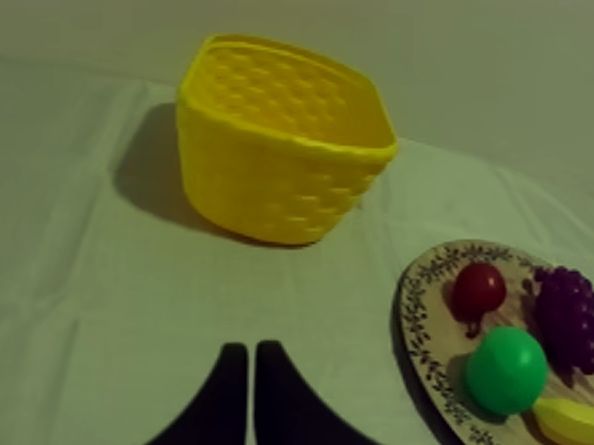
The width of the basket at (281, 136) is 171mm.
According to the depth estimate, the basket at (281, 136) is 370mm from the camera.
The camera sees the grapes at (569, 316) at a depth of 407mm.
